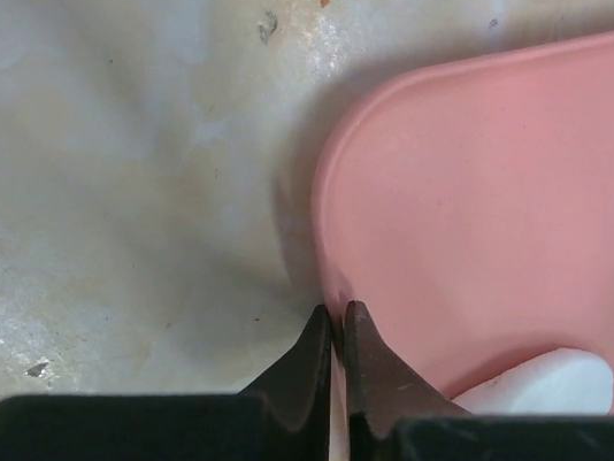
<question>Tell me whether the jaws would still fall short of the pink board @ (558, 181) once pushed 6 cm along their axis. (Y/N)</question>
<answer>N</answer>
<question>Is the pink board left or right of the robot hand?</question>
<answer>Right</answer>
